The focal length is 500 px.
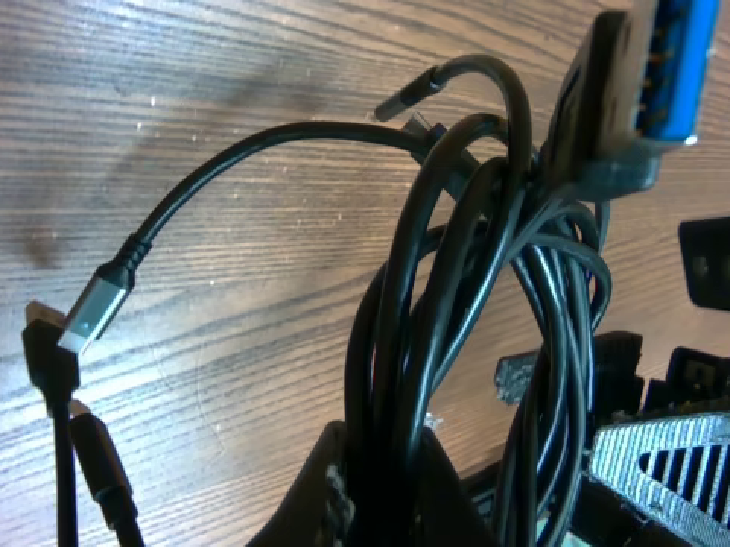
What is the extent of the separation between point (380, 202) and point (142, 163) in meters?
0.114

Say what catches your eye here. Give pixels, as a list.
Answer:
- silvery plug (95, 301)
- blue-tipped plug (662, 69)
- strands (467, 289)

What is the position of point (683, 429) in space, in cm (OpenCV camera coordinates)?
(9.3, 4.6, 13.9)

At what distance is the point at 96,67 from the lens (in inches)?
6.87

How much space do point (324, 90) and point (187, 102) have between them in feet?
0.193

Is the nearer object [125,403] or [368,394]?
[368,394]

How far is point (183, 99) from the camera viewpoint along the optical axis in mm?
192

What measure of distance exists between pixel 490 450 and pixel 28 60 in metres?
0.396

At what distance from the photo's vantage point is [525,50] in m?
0.269

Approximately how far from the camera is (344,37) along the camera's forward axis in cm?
21.5

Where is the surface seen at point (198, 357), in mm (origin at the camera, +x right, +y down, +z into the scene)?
(-79, 40, 238)

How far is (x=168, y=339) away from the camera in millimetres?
227

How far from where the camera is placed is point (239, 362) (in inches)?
9.88

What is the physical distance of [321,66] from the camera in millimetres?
214

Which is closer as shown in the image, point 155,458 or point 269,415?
point 155,458

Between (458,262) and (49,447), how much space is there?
21.4 centimetres

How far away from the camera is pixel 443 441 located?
0.372 meters

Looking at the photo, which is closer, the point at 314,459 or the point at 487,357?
the point at 314,459
